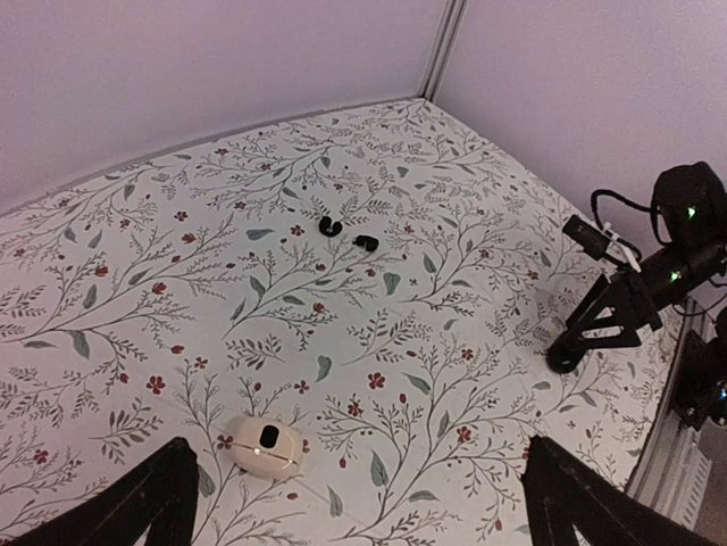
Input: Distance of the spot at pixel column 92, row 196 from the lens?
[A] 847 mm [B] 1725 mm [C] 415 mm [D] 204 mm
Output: [C]
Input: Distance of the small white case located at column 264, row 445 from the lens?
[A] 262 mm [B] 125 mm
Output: [A]
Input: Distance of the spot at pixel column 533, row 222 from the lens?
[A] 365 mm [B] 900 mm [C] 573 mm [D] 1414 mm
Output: [C]
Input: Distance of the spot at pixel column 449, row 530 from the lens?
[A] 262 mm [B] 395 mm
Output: [A]
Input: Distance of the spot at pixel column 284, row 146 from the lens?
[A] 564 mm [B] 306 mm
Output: [A]
